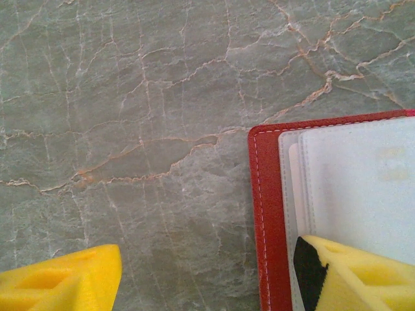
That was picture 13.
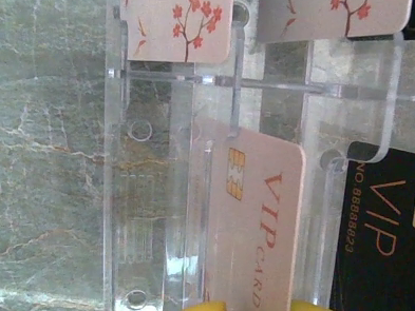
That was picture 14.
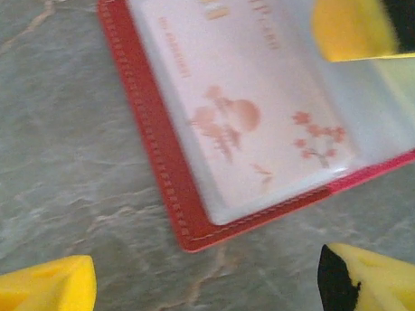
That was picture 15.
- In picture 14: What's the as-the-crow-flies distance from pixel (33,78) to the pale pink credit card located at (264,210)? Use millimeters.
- about 89 millimeters
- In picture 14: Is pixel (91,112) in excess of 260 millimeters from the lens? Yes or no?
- no
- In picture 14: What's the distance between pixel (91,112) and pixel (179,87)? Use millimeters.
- about 30 millimeters
